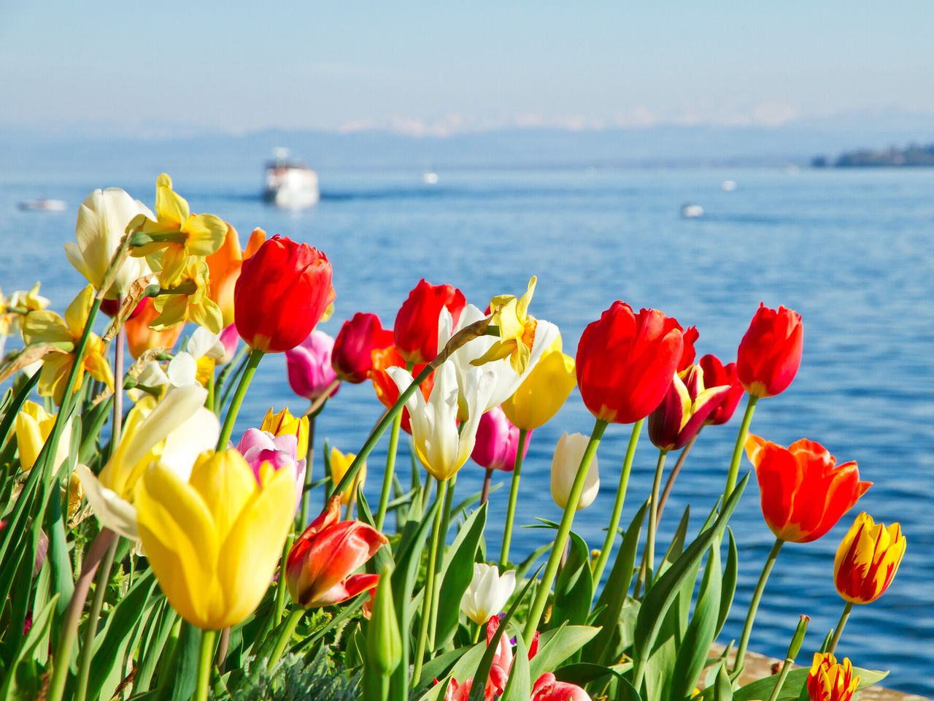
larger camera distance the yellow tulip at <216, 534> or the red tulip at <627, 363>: the red tulip
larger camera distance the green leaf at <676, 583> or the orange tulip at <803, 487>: the orange tulip
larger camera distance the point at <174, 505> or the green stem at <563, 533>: the green stem at <563, 533>
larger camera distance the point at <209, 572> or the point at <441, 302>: the point at <441, 302>
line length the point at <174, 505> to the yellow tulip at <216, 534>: 0.8 inches
